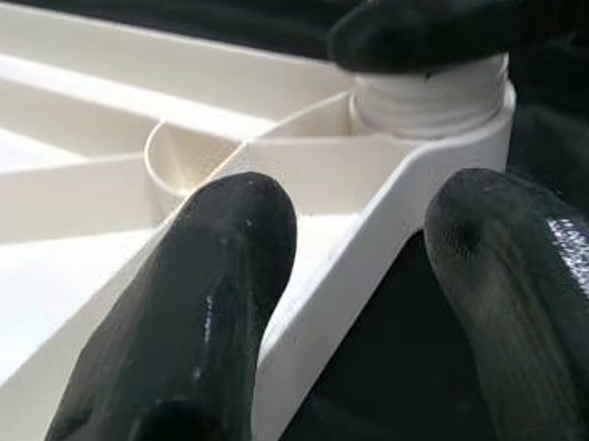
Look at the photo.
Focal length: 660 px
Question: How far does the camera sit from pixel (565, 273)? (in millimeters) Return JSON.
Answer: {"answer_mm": 65}

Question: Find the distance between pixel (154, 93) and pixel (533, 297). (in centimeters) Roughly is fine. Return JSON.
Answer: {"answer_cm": 24}

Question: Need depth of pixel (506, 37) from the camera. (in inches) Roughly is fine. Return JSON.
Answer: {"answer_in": 7}

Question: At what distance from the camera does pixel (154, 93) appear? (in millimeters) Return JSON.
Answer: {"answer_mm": 285}

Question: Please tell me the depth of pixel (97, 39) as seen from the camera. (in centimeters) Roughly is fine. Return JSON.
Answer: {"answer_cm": 30}

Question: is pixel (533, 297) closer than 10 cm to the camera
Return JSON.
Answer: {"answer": true}

